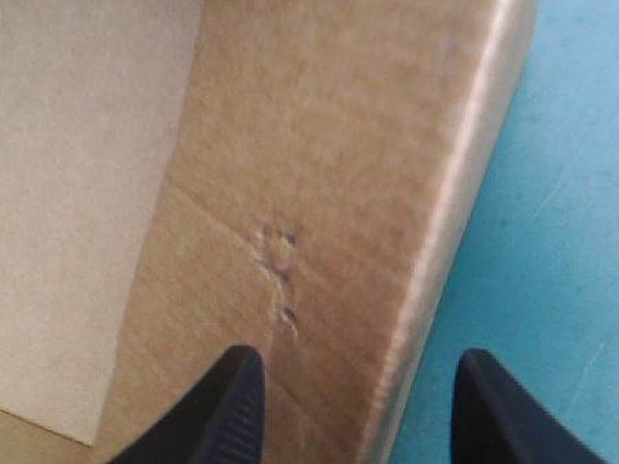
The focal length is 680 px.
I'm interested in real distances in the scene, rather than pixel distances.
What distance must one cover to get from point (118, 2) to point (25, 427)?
159 millimetres

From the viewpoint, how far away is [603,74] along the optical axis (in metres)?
0.201

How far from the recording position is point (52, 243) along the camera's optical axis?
25.3 centimetres

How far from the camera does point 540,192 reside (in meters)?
0.209

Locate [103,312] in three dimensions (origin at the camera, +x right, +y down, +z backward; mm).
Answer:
(-74, 29, -250)

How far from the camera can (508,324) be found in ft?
0.710

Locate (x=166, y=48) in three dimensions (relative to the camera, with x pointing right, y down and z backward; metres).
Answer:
(-0.049, -0.063, -0.236)

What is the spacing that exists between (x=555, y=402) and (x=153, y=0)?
7.45 inches

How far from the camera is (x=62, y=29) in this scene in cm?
24.5

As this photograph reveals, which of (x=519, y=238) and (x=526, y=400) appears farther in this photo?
(x=519, y=238)

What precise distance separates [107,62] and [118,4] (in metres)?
0.020

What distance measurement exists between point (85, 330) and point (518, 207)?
15.8 cm

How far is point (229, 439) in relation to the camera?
0.096 meters

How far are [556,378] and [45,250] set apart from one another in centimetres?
18.3

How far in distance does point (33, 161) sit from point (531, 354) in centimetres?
18.6

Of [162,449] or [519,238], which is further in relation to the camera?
[519,238]

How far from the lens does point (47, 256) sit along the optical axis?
25.4cm

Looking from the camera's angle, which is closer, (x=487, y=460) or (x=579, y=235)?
(x=487, y=460)

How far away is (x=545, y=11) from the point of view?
0.669 feet

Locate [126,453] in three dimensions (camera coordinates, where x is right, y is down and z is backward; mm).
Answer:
(-22, 27, -85)

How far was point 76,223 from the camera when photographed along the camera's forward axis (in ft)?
0.820
